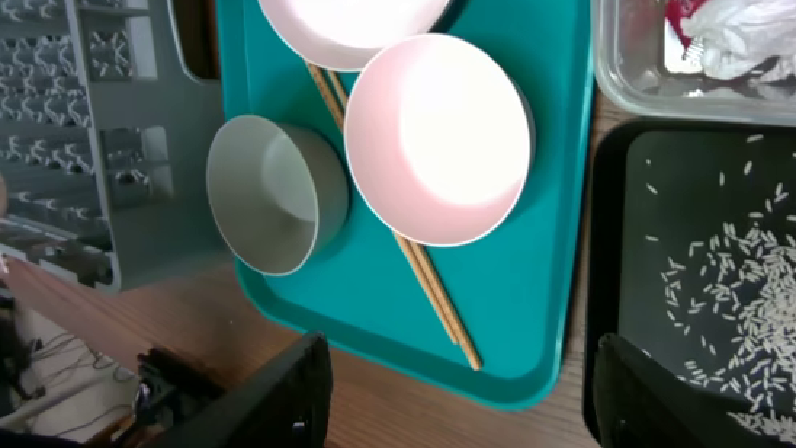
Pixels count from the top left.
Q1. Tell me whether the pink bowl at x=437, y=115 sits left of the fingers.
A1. yes

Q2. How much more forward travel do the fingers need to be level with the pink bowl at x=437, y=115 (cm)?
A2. about 22.1 cm

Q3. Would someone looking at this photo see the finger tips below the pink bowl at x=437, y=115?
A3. yes

